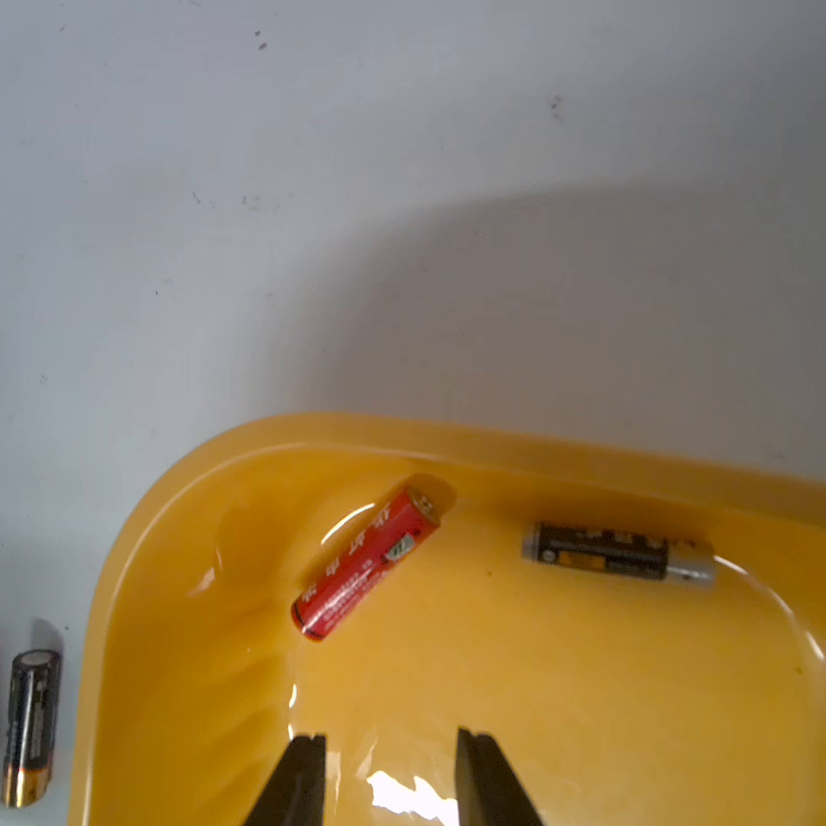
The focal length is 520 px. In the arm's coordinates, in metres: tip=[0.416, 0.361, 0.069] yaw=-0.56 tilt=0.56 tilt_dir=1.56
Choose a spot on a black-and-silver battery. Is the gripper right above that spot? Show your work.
Black-and-silver battery: at (567, 546)
Spot straight below the gripper: (440, 665)
Error right in the picture: about 0.033 m
Error up in the picture: about 0.032 m
Picture right, in the arm's axes = (cos(yaw), sin(yaw)) = (cos(-0.56), sin(-0.56)) = (0.847, -0.531)
Picture up, in the arm's axes = (-sin(yaw), cos(yaw)) = (0.531, 0.847)
Move = error right * picture right + error up * picture up = 0.033 * (0.847, -0.531) + 0.032 * (0.531, 0.847) = (0.045, 0.010) m
New position = tip + move = (0.416, 0.361) + (0.045, 0.010) = (0.461, 0.371) m
Distance to move = sqrt(0.045^2 + 0.010^2) = 0.046 m
Lined up (within 0.02 m)? 0.046 >= 0.02, so no
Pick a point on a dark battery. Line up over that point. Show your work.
Dark battery: at (37, 666)
Spot straight below the gripper: (440, 665)
Error right in the picture: about -0.138 m
Error up in the picture: about -0.015 m
Picture right, in the arm's axes = (cos(yaw), sin(yaw)) = (cos(-0.56), sin(-0.56)) = (0.847, -0.531)
Picture up, in the arm's axes = (-sin(yaw), cos(yaw)) = (0.531, 0.847)
Move = error right * picture right + error up * picture up = -0.138 * (0.847, -0.531) + (-0.015) * (0.531, 0.847) = (-0.125, 0.061) m
New position = tip + move = (0.416, 0.361) + (-0.125, 0.061) = (0.291, 0.422) m
Distance to move = sqrt((-0.125)^2 + 0.061^2) = 0.139 m
Lined up before the move (within 0.02 m)? 0.139 >= 0.02, so no
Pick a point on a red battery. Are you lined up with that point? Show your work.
Red battery: at (401, 523)
Spot straight below the gripper: (440, 665)
Error right in the picture: about -0.008 m
Error up in the picture: about 0.037 m
Picture right, in the arm's axes = (cos(yaw), sin(yaw)) = (cos(-0.56), sin(-0.56)) = (0.847, -0.531)
Picture up, in the arm's axes = (-sin(yaw), cos(yaw)) = (0.531, 0.847)
Move = error right * picture right + error up * picture up = -0.008 * (0.847, -0.531) + 0.037 * (0.531, 0.847) = (0.013, 0.036) m
New position = tip + move = (0.416, 0.361) + (0.013, 0.036) = (0.429, 0.397) m
Distance to move = sqrt(0.013^2 + 0.036^2) = 0.038 m
Lined up (within 0.02 m)? 0.038 >= 0.02, so no
